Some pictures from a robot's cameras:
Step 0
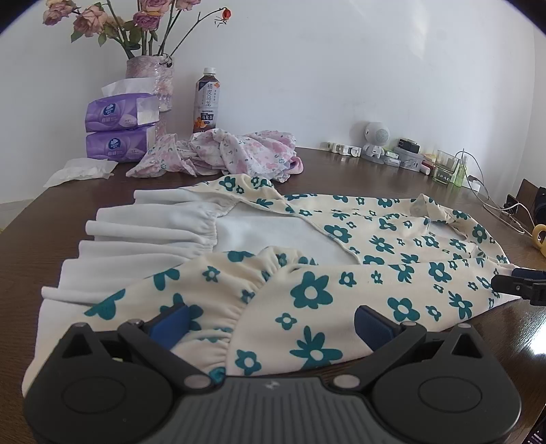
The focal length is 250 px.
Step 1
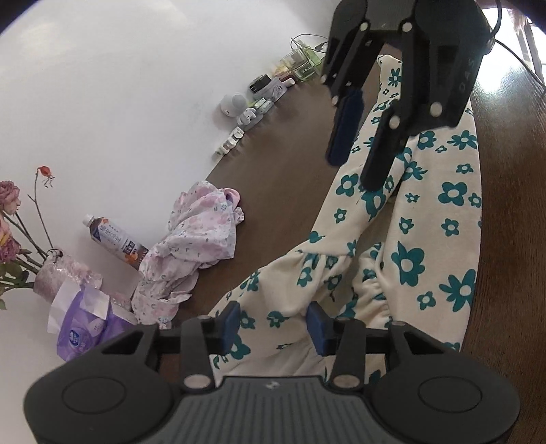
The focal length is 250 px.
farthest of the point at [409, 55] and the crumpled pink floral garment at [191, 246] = crumpled pink floral garment at [191, 246]
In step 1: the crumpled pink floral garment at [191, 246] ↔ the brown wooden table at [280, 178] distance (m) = 0.173
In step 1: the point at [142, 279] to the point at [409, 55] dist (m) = 0.599
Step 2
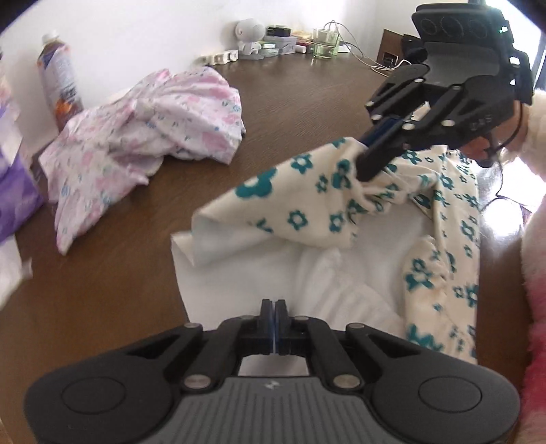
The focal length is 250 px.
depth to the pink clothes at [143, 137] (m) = 0.230
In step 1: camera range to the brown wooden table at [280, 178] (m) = 0.395
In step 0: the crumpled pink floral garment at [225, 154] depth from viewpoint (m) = 0.387
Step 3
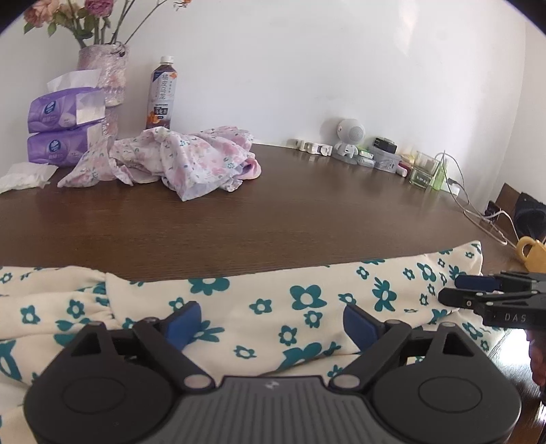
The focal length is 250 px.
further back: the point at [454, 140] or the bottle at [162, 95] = point at [454, 140]
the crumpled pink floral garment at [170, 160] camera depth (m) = 0.307
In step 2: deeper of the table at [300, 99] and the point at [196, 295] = table at [300, 99]
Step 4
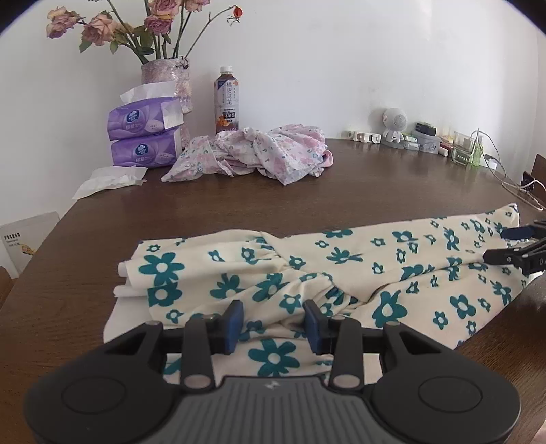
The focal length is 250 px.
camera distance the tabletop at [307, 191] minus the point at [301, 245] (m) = 0.139
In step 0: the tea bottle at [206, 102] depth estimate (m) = 0.552
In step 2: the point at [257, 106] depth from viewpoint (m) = 0.366
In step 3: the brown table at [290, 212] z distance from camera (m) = 0.326
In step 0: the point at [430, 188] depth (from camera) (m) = 0.601
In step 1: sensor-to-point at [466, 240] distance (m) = 0.137
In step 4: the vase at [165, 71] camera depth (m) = 0.441
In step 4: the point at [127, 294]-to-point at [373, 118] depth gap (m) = 0.543
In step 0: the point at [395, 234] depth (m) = 0.298
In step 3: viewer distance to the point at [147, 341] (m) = 0.074
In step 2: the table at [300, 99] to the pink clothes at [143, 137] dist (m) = 0.291
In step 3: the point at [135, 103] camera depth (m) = 0.488
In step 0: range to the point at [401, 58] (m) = 0.616
